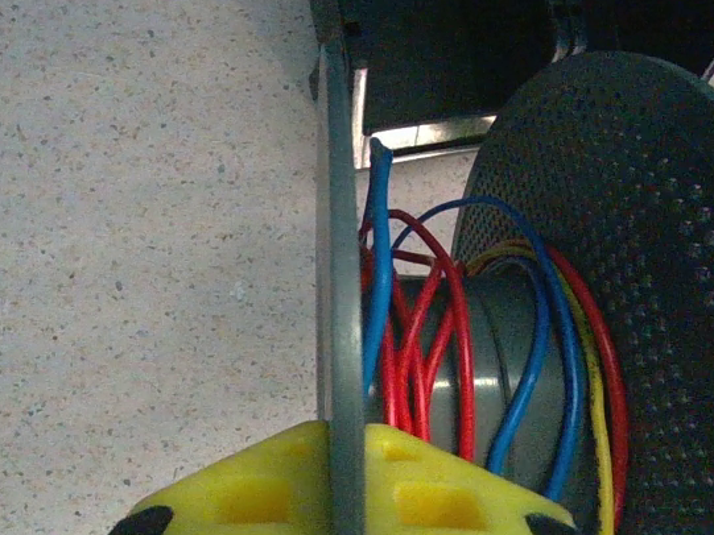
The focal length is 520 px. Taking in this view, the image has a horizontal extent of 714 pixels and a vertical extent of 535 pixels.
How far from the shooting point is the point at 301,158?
0.994 feet

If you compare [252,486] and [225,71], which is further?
[225,71]

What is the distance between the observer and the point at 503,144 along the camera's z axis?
0.159m

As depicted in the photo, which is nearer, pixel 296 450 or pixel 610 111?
pixel 296 450

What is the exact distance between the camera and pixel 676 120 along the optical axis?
0.313ft

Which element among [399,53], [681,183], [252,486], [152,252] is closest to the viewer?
[252,486]

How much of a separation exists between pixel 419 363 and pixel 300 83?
0.238m

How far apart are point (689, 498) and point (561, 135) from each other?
0.084m

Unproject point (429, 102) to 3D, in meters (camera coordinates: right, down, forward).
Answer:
(0.045, -0.104, 0.323)

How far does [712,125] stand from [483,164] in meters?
0.088

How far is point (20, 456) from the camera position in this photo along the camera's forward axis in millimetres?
256

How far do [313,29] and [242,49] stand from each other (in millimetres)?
45

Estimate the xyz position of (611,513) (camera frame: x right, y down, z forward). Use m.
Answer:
(0.053, 0.051, 0.108)

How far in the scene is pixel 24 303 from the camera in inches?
10.18

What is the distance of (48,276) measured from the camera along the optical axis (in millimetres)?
262

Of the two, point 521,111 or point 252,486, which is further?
point 521,111

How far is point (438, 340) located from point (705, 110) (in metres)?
0.065

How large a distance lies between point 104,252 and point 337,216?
248 millimetres

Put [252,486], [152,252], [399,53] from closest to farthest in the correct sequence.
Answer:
[252,486], [152,252], [399,53]

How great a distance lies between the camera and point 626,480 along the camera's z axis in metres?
0.110

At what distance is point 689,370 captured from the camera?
0.310 ft

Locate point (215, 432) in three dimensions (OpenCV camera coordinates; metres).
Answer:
(-0.079, 0.092, 0.284)

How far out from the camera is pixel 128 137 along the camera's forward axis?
10.87 inches
